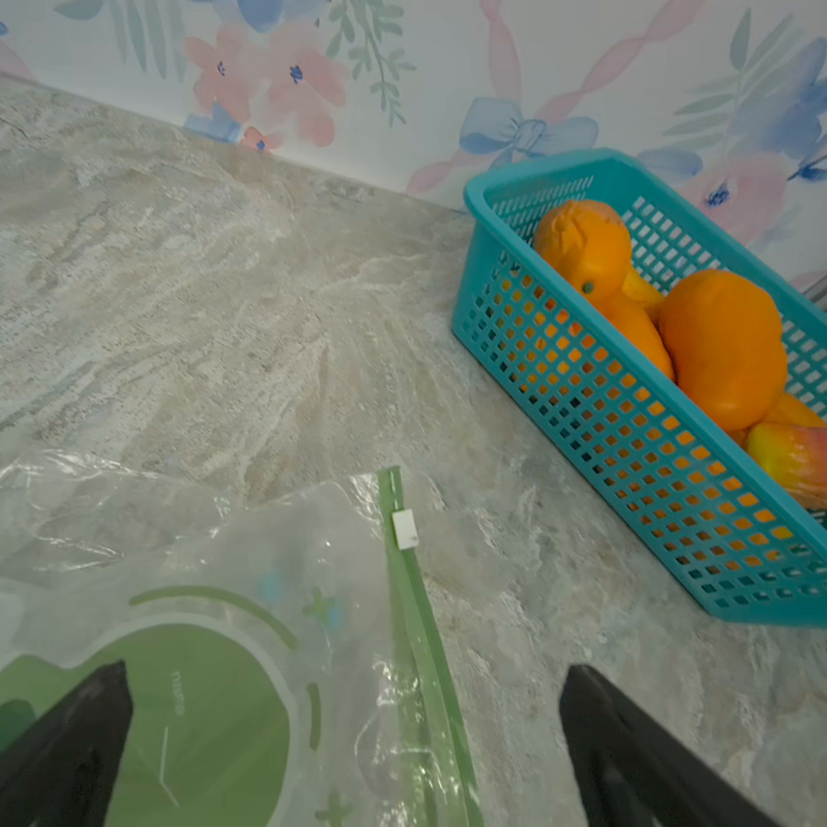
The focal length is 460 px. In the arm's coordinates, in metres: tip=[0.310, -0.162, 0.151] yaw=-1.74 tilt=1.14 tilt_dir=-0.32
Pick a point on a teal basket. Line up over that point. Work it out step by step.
Teal basket: pixel (768, 561)
Spot straight below the gripper: (251, 741)
Offset right in the image ≈ 0.269 m
Offset up in the image ≈ 0.080 m
Image right, in the arm's axes = (cos(yaw), sin(yaw)) = (cos(-1.74), sin(-1.74)) = (-0.168, -0.986)
Image up, in the arm's axes = (-sin(yaw), cos(yaw)) = (0.986, -0.168)
Move = offset right × image right + offset up × image up = 0.269 × (-0.168, -0.986) + 0.080 × (0.986, -0.168) = (0.034, -0.279) m
New position = tip + move = (0.310, -0.162) + (0.034, -0.279) = (0.344, -0.441) m
Length of the move = √(0.034² + (-0.279)²) = 0.281 m
Already lined up (within 0.02 m)? 0.281 ≥ 0.02, so no
